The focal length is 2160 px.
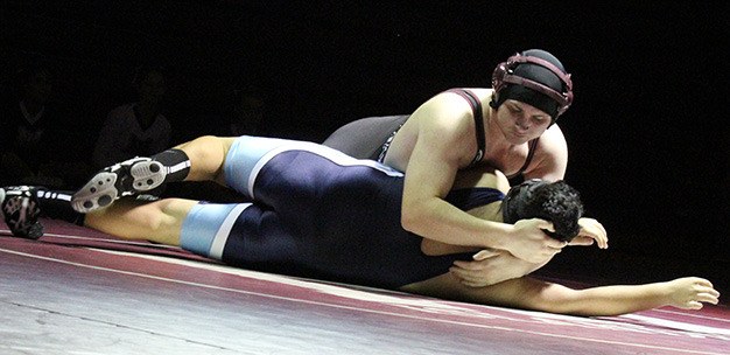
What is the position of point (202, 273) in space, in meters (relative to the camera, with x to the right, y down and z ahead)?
(-0.41, 0.24, 5.47)

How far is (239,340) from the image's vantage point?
348 centimetres

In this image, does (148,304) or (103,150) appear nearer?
(148,304)

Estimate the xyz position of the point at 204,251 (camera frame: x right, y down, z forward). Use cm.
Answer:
(-47, 22, 639)

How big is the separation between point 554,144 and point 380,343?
2.49m

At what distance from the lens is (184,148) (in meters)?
6.30

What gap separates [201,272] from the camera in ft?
18.1

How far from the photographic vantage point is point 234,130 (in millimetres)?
11348

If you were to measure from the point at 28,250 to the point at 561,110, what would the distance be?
56.9 inches

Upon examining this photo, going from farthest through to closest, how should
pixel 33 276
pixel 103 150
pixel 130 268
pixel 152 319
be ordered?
pixel 103 150, pixel 130 268, pixel 33 276, pixel 152 319

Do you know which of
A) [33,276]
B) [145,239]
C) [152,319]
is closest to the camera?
[152,319]

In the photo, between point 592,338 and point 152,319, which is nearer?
point 152,319

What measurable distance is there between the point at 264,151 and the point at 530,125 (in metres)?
0.99

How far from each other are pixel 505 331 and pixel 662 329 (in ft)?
3.84

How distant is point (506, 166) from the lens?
6.12 m

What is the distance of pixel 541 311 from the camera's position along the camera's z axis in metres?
5.96

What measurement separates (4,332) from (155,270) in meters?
2.32

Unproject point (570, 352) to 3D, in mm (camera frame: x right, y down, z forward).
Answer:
(404, 342, 4242)

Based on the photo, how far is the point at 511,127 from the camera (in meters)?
5.67

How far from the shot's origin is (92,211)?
6.35 meters

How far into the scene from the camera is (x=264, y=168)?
6.23 m

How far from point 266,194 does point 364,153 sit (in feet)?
2.60
